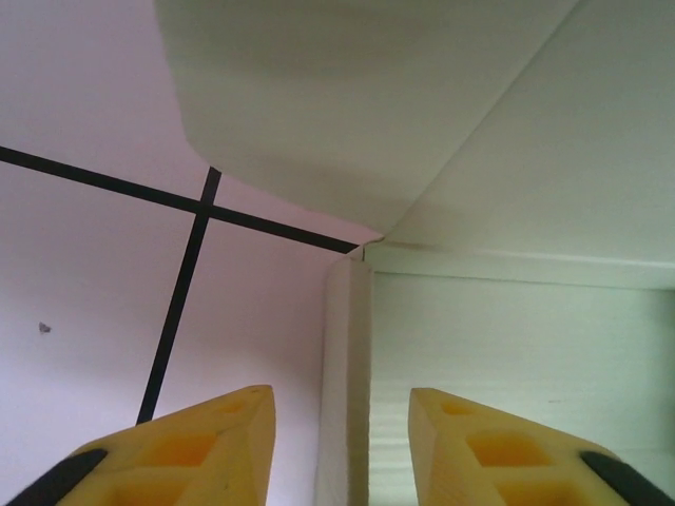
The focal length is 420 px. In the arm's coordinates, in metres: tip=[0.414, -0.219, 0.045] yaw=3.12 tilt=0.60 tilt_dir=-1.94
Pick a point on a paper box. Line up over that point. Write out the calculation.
Paper box: at (506, 357)
Going straight down, the gripper lands at: (317, 379)
Error right in the picture ≈ 0.065 m
Error up in the picture ≈ 0.004 m
Picture right, in the arm's axes = (cos(yaw), sin(yaw)) = (cos(3.12), sin(3.12)) = (-1.000, 0.022)
Picture up, in the arm's axes = (-sin(yaw), cos(yaw)) = (-0.022, -1.000)
Move = error right × picture right + error up × picture up = 0.065 × (-1.000, 0.022) + 0.004 × (-0.022, -1.000) = (-0.065, -0.003) m
Goal = tip + move = (0.414, -0.219) + (-0.065, -0.003) = (0.349, -0.222) m
Distance to move = √((-0.065)² + (-0.003)²) = 0.065 m
Lined up already (within 0.02 m)? 0.065 ≥ 0.02, so no
